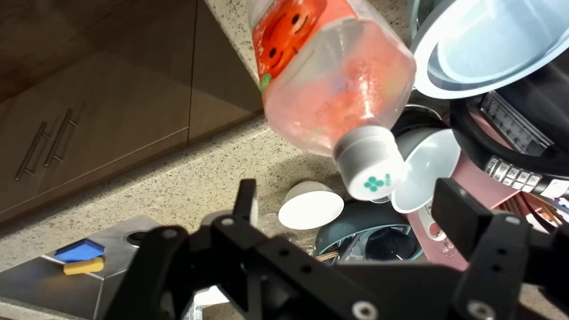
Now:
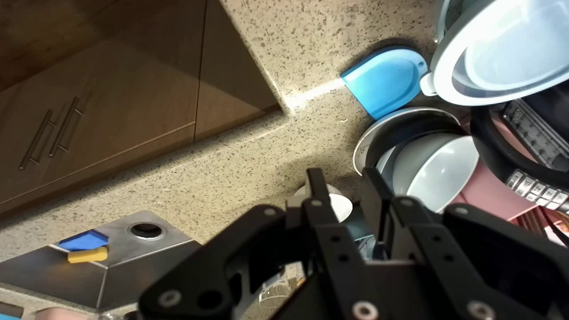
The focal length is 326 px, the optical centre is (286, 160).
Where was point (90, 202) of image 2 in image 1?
[87, 209]
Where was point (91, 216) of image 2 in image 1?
[87, 223]
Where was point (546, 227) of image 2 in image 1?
[527, 215]
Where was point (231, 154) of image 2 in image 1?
[224, 155]
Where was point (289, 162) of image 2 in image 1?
[281, 162]
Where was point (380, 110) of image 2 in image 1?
hidden
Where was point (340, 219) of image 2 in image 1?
[333, 217]
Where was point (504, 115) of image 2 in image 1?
[481, 108]
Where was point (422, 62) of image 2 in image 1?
hidden
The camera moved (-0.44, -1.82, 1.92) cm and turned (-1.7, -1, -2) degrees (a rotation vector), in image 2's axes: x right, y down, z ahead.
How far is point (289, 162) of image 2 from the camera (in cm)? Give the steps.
In image 1: (281, 162)
Lens distortion: small
Corrected for the turn = (281, 162) rotated by (1.7, 1, 2) degrees = (287, 152)
Shift in y = 152 − 162 = -10 px
Pixels from centre = 152 − 160 = -8 px
Depth = (focal length × move down − pixels from centre × move ahead) / shift = (326 × (-1.82) − (-8) × 1.92) / (-10) = (-593.32 − (-15.36)) / (-10) = -577.96 / (-10) = 57.8 cm
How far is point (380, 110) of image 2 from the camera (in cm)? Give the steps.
In image 1: hidden, so can't triangulate
Estimated depth ≈ 49.4 cm
